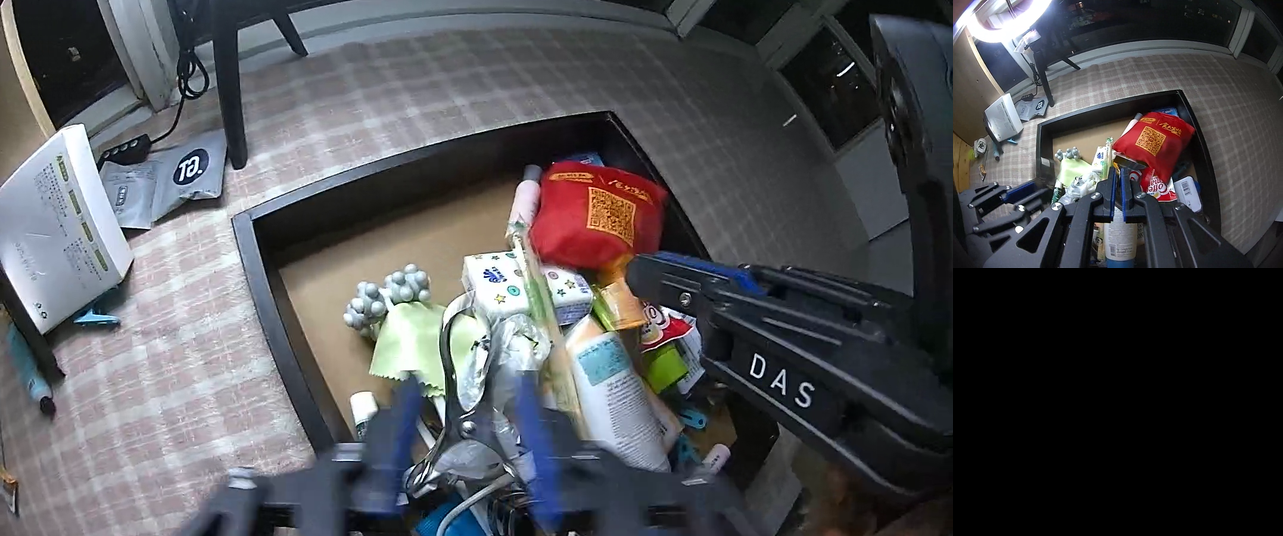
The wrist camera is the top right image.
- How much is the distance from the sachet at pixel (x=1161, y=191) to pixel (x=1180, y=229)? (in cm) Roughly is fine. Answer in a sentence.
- It comes to 12 centimeters.
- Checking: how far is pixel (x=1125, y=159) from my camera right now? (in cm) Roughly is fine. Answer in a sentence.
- That's 18 centimeters.
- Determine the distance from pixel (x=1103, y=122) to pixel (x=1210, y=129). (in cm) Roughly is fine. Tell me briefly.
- 24 centimeters
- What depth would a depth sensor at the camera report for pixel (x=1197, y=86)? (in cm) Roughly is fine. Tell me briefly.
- About 27 centimeters from the camera.
